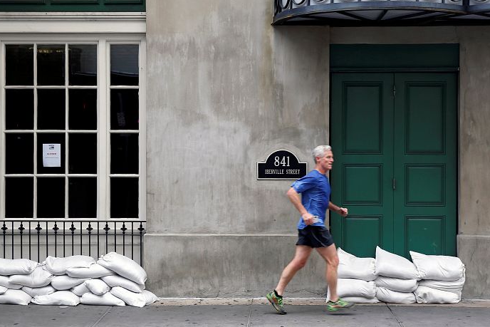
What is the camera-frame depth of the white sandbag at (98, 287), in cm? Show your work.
Opposite edges: (85, 286), (109, 286)
True size across the line of sight ≈ 28.1 cm
Size in the image = 109 - 85 = 24 px
Focal length ≈ 740 px
Depth = focal length × true size / size in the image = 740 × 28.1 / 24 = 866.4 cm
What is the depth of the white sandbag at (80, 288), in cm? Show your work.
Opposite edges: (70, 291), (86, 283)
True size across the line of sight ≈ 20.4 cm
Size in the image = √((86 - 70)² + (291 - 283)²) = 18 px
Depth = focal length × true size / size in the image = 740 × 20.4 / 18 = 838.7 cm
